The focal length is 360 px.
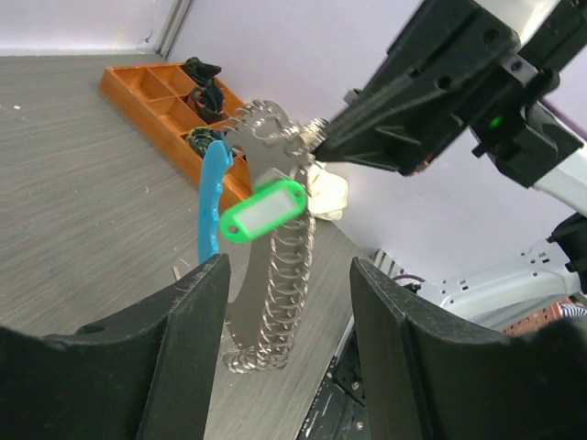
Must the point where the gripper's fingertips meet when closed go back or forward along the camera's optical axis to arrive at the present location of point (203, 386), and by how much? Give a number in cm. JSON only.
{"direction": "back", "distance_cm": 4.1}

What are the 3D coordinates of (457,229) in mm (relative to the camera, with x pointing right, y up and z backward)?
(365, -18, -800)

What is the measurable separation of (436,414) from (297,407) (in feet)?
1.527

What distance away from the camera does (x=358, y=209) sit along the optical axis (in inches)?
34.29

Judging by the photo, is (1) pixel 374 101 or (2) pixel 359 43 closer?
(1) pixel 374 101

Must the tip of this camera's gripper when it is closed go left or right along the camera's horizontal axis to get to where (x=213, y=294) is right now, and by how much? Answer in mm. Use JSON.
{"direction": "left", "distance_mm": 25}

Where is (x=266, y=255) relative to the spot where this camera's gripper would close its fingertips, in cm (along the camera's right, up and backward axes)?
(-1.4, -0.3, -6.1)

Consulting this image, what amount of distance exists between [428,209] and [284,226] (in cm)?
68.2

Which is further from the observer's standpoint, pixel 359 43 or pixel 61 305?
pixel 359 43

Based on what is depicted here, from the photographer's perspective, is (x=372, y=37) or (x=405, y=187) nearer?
(x=372, y=37)

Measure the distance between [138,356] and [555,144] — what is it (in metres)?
0.350

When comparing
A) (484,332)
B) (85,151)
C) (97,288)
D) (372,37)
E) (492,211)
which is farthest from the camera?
(492,211)

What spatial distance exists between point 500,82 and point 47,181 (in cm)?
51.6

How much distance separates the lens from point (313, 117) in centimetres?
82.8

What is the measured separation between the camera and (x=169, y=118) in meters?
0.698

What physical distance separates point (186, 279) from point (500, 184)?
0.773 metres

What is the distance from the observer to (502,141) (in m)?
0.294

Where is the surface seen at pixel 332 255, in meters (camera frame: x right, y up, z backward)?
(0.081, -0.070, -0.749)

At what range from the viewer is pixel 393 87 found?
0.201m

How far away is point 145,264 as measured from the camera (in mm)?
479

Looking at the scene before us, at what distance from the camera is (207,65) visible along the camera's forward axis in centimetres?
75.9

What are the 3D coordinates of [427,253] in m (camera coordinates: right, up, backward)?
(0.317, -0.075, -0.848)

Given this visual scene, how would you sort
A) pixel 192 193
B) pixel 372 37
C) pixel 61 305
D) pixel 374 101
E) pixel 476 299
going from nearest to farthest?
pixel 374 101
pixel 61 305
pixel 476 299
pixel 192 193
pixel 372 37

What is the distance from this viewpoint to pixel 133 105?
0.623m

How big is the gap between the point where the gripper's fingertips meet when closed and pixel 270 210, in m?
0.046

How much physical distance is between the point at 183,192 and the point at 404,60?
1.564 feet

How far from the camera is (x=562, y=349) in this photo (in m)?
0.038
